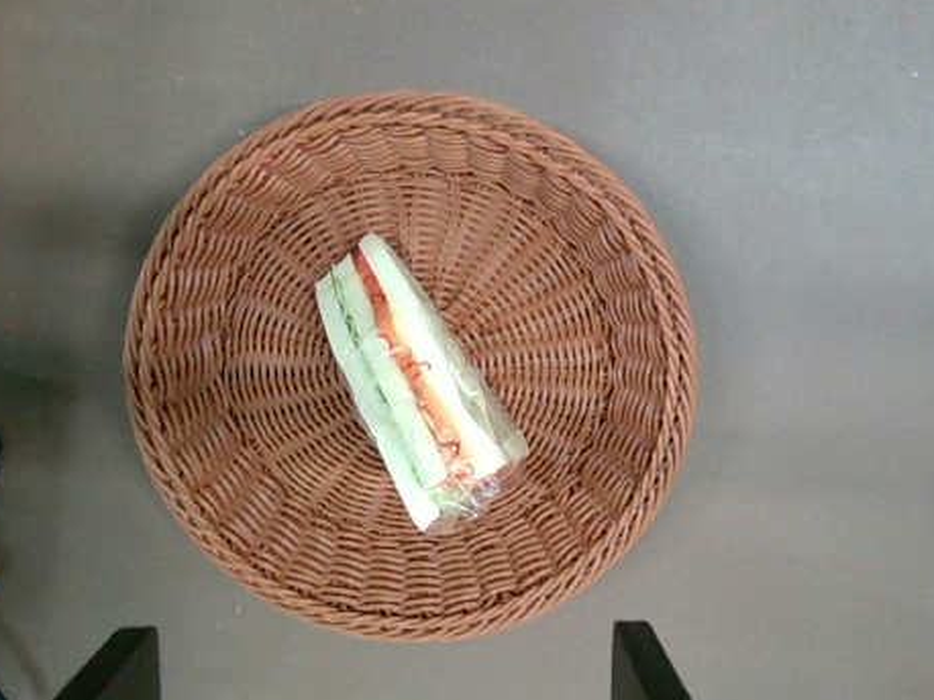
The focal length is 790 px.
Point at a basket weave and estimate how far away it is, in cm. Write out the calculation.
Position in the image: (545, 266)
Edges: (125, 366), (694, 366)
Span in the image = 694 - 125 = 569 px
Actual span: about 29.1 cm
Depth = focal length * actual span / span in the image = 790 * 29.1 / 569 = 40.4 cm
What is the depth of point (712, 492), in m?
0.482
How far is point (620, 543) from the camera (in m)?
0.423
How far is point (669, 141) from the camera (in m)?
0.437
